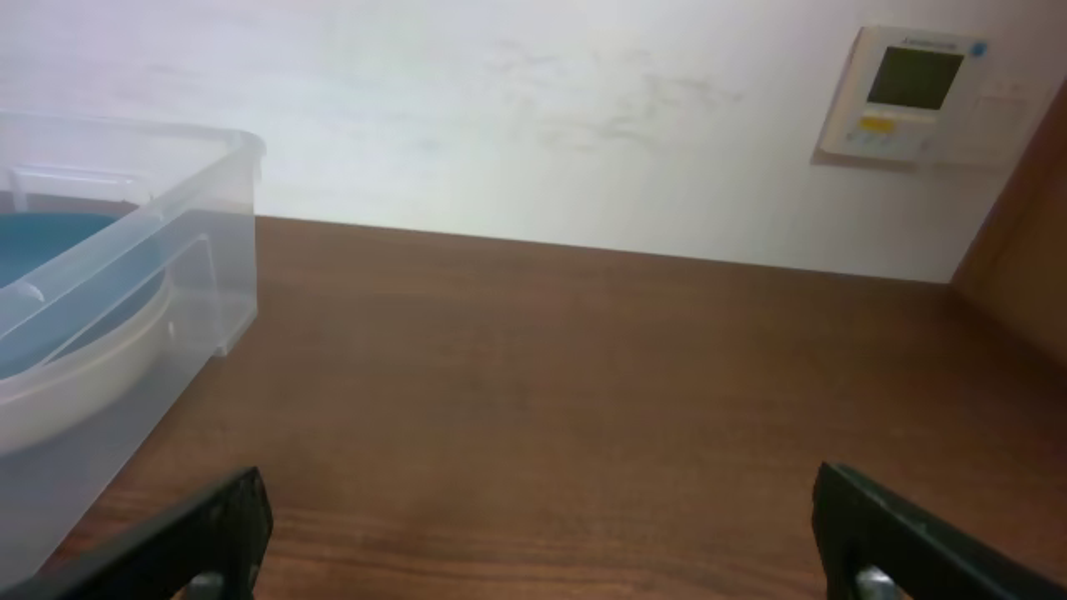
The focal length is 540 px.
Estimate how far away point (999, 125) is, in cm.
55.1
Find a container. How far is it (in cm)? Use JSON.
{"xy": [127, 225], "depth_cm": 24.8}
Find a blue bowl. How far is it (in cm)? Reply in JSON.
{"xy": [39, 234], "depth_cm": 36.8}
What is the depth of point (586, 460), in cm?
33.7
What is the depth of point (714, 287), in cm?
57.5
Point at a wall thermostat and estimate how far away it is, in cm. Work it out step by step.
Pixel: (909, 89)
Endpoints: (839, 87), (970, 103)
Apparent size = √((970 − 839)² + (103 − 87)²) = 132 px
Physical size ≈ 13.6 cm
Distance from the camera = focal length × physical size ÷ apparent size = 540 × 13.6 ÷ 132 = 55.6 cm
